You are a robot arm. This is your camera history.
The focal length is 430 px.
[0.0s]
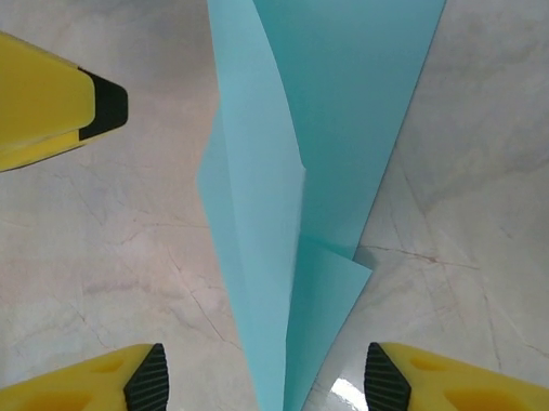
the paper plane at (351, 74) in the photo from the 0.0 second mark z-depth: 6 inches
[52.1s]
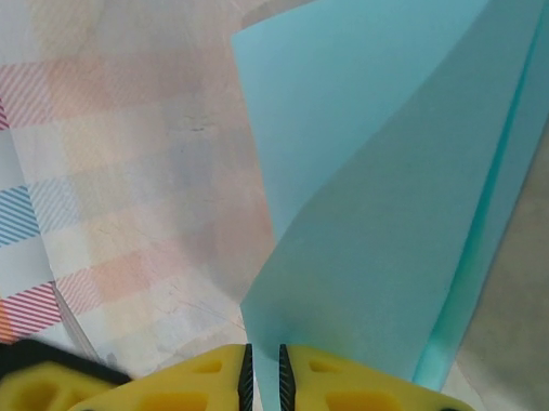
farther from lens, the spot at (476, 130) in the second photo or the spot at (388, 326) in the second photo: The spot at (388, 326) in the second photo
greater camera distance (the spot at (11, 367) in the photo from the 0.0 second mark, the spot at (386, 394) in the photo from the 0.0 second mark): The spot at (11, 367) in the photo from the 0.0 second mark
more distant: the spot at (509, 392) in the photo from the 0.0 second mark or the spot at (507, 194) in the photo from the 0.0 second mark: The spot at (507, 194) in the photo from the 0.0 second mark
